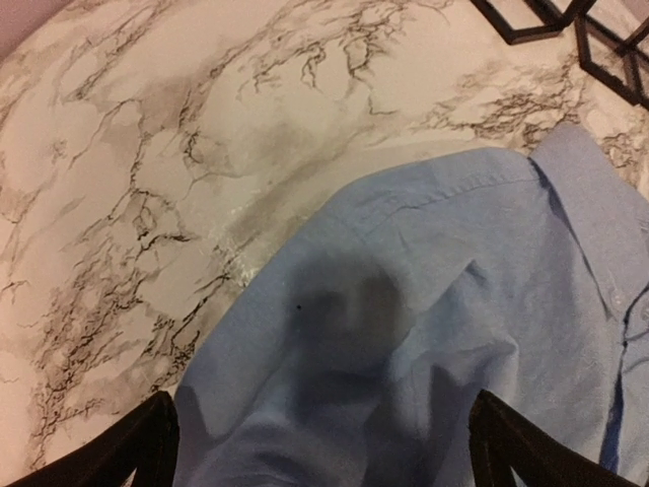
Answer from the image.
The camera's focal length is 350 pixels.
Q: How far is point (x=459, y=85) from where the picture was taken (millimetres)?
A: Approximately 187 mm
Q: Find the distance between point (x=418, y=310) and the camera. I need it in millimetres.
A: Approximately 139 mm
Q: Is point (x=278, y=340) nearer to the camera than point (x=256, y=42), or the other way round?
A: Point (x=278, y=340)
